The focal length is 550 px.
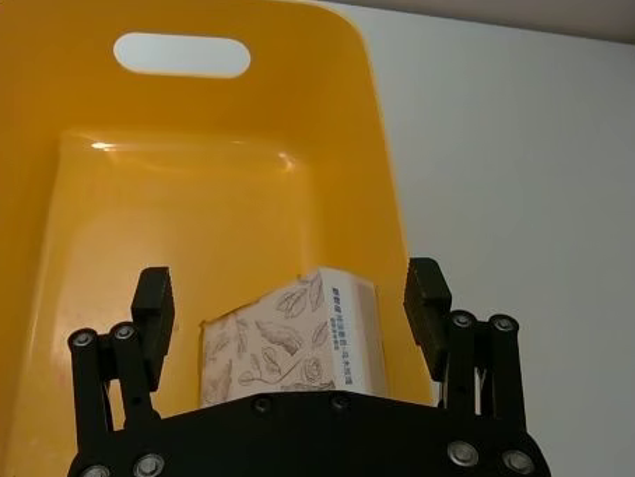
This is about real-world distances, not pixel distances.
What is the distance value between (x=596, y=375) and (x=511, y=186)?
150 mm

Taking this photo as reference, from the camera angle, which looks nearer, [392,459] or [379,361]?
[392,459]

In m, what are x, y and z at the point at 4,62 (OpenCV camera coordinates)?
(-0.167, -0.094, 0.277)

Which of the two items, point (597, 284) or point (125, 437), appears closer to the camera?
point (125, 437)

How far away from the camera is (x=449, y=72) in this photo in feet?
1.604

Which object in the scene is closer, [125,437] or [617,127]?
[125,437]

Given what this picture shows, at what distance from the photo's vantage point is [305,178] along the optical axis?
0.390m

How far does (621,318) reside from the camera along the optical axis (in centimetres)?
41.8

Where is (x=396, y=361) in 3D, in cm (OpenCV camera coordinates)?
(3.5, 5.5, 25.0)

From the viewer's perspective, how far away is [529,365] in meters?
0.380

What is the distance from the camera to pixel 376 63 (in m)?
0.470

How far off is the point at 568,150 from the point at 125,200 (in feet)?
1.210

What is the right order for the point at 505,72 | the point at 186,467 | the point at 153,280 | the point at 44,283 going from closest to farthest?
1. the point at 186,467
2. the point at 153,280
3. the point at 44,283
4. the point at 505,72

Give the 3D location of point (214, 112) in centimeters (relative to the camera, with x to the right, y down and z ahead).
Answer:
(-7.0, -8.5, 36.5)

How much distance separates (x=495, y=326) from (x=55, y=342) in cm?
24.8

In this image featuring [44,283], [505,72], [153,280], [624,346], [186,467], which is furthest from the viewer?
[505,72]

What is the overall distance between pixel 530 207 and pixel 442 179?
74 mm

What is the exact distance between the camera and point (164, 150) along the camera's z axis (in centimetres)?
37.4

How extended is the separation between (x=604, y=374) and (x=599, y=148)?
0.676 feet

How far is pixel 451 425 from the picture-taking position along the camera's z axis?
4.64 inches

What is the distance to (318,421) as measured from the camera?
0.117 meters

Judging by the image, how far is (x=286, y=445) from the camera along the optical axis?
0.112m

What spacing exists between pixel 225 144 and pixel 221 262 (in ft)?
0.295
